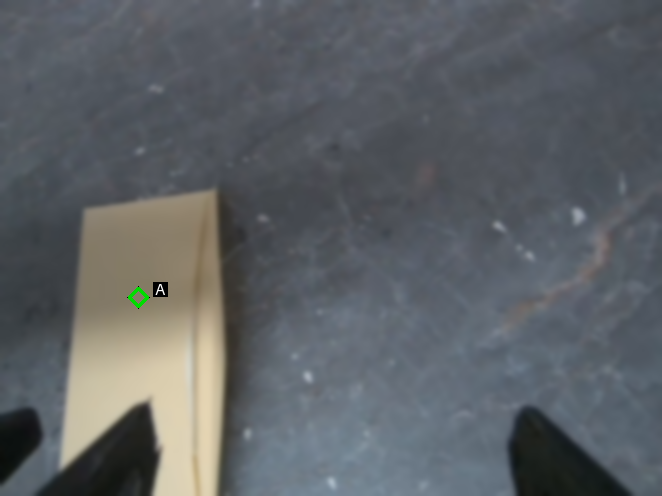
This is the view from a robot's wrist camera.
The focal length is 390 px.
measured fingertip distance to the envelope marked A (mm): 240
